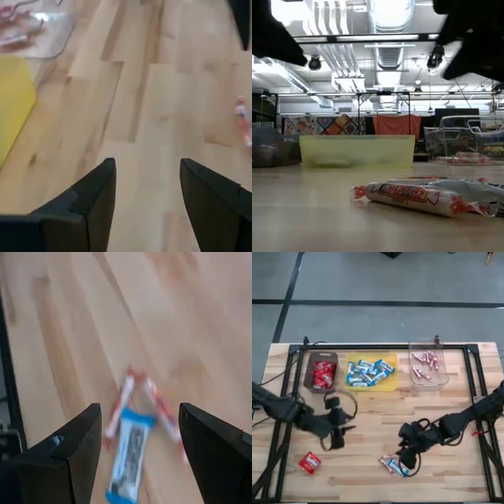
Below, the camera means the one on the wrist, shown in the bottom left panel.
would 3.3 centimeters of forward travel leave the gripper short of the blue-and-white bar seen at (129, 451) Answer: yep
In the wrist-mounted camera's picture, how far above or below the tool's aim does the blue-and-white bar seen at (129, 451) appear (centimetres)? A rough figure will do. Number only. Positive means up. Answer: -8
